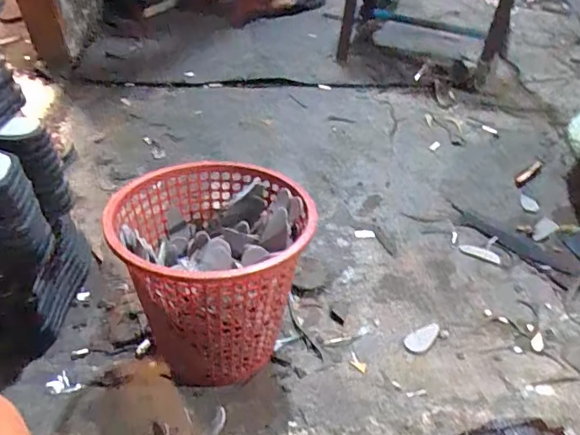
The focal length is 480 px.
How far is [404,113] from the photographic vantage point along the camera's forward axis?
1.227 metres

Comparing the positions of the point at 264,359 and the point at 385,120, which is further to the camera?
the point at 385,120

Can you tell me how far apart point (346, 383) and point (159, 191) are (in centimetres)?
37.9

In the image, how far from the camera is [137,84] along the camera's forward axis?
1.241m

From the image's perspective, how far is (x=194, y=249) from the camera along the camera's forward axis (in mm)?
601

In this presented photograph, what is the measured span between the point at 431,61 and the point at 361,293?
2.769 ft

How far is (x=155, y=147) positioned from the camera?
1.115 meters

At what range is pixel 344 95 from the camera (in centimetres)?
125.2

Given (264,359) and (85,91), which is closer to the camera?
(264,359)

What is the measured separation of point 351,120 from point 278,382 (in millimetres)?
695

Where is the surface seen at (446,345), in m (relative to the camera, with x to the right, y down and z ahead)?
(0.244, 0.199, 0.753)

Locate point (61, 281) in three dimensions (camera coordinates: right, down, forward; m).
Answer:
(-0.364, 0.102, 0.771)

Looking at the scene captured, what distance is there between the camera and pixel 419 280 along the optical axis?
849mm

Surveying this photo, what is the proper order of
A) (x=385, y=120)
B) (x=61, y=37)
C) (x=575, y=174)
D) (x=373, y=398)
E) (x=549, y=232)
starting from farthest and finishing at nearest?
(x=61, y=37) → (x=385, y=120) → (x=575, y=174) → (x=549, y=232) → (x=373, y=398)

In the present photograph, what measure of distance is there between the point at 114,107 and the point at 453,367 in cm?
100.6

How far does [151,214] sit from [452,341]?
499mm

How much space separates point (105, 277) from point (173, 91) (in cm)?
60.6

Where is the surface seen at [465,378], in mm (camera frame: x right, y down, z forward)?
(250, 229, 688)

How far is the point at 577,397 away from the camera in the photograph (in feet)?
2.108

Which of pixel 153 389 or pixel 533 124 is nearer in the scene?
pixel 153 389

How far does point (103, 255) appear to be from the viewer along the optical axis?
0.858 m

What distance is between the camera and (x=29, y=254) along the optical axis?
25.07 inches

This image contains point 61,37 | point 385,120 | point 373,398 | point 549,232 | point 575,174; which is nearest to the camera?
point 373,398
